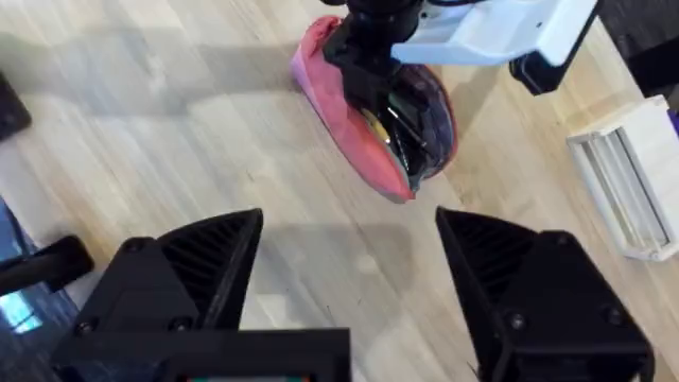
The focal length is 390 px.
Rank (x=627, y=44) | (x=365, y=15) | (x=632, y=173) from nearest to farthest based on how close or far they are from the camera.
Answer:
(x=365, y=15), (x=632, y=173), (x=627, y=44)

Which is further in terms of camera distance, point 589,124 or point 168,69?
point 589,124

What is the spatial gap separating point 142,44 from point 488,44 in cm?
39.6

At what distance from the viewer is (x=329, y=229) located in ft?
1.579

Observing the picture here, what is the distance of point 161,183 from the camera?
0.454 metres

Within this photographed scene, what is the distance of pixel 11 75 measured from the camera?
1.422 ft

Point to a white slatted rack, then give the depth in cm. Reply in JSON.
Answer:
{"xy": [626, 185], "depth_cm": 50.8}

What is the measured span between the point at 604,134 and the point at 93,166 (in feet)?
1.995

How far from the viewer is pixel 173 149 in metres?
0.457

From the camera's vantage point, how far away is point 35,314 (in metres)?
1.246

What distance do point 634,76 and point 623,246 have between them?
120.9 cm

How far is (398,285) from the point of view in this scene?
49.2 centimetres

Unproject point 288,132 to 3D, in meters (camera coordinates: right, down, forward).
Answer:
(-0.069, -0.066, 0.477)

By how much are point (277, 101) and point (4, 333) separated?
1.372m

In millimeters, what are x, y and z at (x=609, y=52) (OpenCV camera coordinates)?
(373, -188, 545)

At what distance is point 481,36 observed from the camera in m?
0.249

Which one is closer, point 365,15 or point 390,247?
point 365,15

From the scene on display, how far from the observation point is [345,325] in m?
0.482
